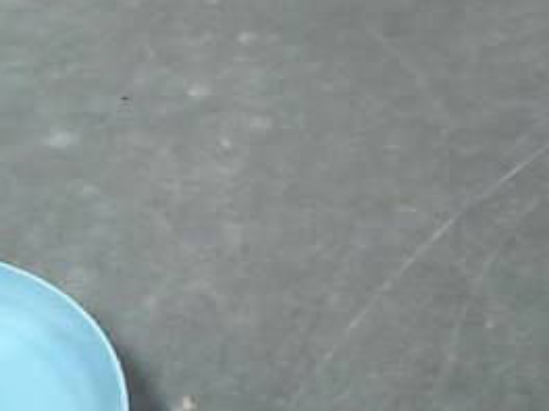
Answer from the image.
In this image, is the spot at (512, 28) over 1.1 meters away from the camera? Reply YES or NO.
NO
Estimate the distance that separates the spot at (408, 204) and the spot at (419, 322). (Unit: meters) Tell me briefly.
approx 0.08 meters
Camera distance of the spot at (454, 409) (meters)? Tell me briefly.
Approximately 0.31 meters.
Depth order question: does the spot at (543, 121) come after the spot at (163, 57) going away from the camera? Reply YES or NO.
NO
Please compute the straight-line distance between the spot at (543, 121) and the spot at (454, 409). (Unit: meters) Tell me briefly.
About 0.22 meters apart.
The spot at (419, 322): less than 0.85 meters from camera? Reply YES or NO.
YES
